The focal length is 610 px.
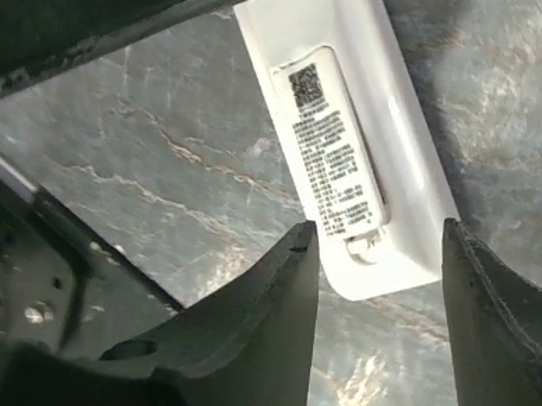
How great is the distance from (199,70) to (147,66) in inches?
1.14

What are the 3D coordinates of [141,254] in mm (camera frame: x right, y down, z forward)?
(-55, 22, 286)

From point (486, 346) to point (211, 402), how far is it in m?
0.042

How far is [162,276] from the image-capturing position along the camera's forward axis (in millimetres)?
279

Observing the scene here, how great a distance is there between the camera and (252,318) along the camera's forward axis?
8.9 cm

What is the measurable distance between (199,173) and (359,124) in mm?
96

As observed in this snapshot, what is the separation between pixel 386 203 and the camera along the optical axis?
173 mm

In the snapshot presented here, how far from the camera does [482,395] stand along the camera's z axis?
90 millimetres

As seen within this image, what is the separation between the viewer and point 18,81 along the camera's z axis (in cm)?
12.4

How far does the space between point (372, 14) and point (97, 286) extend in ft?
0.649

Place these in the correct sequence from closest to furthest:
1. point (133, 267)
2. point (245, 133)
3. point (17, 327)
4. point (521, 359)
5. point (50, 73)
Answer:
1. point (521, 359)
2. point (50, 73)
3. point (245, 133)
4. point (133, 267)
5. point (17, 327)

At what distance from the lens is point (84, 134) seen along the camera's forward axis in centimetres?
29.4

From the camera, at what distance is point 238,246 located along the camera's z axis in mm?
247

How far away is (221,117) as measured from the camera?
0.785 feet

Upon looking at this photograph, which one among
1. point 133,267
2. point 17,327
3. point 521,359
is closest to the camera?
point 521,359

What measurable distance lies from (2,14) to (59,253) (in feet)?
0.658

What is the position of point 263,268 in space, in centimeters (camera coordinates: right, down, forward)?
(-0.1, 1.2, 11.3)

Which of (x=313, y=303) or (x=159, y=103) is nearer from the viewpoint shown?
(x=313, y=303)

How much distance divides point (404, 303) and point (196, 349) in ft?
0.457

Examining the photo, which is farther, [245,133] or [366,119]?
[245,133]

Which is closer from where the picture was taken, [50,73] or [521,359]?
[521,359]

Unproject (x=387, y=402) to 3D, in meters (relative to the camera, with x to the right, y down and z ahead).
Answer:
(0.042, 0.071, 0.216)

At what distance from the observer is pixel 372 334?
0.706ft
